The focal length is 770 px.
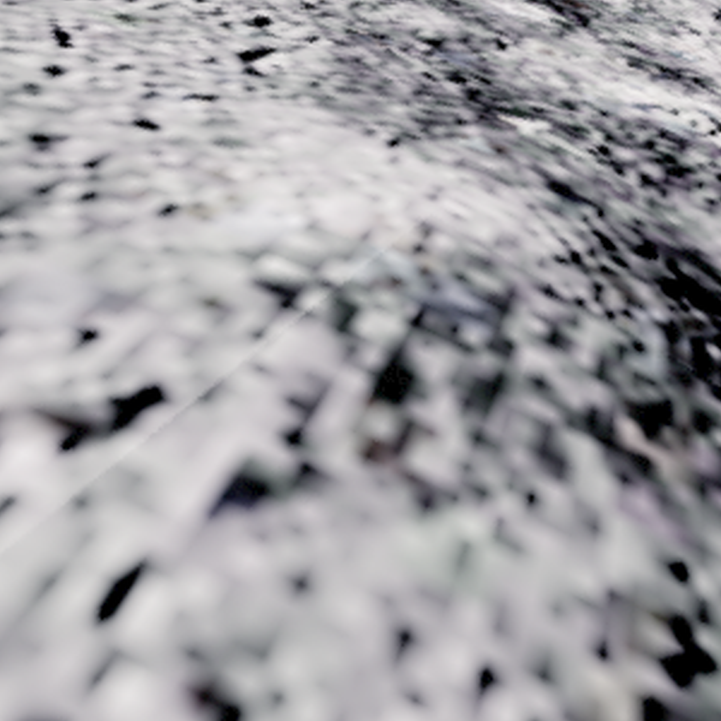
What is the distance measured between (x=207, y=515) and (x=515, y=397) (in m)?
0.26

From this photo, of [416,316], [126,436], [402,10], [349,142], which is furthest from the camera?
[402,10]

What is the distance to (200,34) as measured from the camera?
1064 mm

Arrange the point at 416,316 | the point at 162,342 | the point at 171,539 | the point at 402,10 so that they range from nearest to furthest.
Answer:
the point at 171,539 < the point at 162,342 < the point at 416,316 < the point at 402,10

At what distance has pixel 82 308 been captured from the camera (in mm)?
575

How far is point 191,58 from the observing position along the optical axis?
98 cm

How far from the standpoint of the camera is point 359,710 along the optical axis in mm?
406

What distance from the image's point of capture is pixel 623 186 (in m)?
1.01

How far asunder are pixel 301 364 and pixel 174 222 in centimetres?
20

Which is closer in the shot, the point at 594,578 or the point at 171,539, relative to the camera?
the point at 171,539

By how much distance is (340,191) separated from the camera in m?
0.77

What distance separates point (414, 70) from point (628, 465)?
0.78 m

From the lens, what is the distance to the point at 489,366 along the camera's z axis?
62 cm

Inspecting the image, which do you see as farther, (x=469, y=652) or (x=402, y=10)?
(x=402, y=10)

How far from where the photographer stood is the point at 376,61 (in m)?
1.14

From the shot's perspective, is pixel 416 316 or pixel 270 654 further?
pixel 416 316

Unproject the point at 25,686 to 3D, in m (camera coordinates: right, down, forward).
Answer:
(-0.15, 0.15, 0.38)

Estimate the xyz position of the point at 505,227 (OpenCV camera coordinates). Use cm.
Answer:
(16, -14, 80)

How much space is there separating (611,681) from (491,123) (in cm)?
78

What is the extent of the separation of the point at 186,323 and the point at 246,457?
133 mm

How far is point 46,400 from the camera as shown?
1.65 feet

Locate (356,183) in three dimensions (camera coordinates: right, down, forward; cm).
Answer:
(0, -19, 79)

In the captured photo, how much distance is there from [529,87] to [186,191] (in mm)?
729
